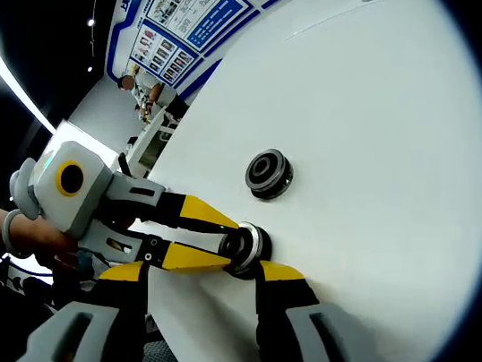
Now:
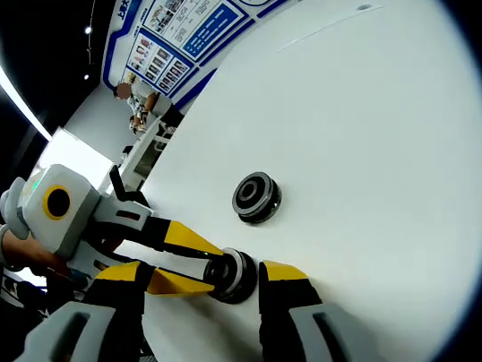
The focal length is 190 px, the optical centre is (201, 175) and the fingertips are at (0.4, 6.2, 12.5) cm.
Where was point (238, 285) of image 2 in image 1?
[253, 259]
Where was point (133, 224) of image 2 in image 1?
[147, 200]
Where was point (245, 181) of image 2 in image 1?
[258, 157]
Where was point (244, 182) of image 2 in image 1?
[257, 158]
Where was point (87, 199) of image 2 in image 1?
[100, 176]
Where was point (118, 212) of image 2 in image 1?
[132, 189]
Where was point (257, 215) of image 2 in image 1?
[269, 190]
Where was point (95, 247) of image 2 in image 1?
[108, 225]
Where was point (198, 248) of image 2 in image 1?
[214, 221]
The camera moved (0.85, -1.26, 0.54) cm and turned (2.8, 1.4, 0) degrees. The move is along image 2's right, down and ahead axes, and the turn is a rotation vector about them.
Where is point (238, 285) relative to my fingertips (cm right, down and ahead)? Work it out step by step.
In image 1: (253, 259)
Lens distortion: too large to triangulate
Estimated depth ≈ 11.1 cm
Right of the camera ≈ 2.5 cm
Down from the camera ≈ 7.4 cm
From the fingertips = (right, down, depth) - fingertips = (2.5, 7.4, 11.1) - (0.4, 6.2, 12.5) = (2.1, 1.2, -1.4) cm
Between the fingers? maybe
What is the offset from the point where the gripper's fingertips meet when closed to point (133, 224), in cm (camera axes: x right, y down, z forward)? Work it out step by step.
In image 1: (147, 200)
Lens distortion: too large to triangulate
Estimated depth ≈ 15.0 cm
Right of the camera ≈ -5.8 cm
Down from the camera ≈ 4.2 cm
From the fingertips = (right, down, depth) - fingertips = (-5.8, 4.2, 15.0) - (0.4, 6.2, 12.5) = (-6.2, -2.0, 2.5) cm
Between the fingers? no
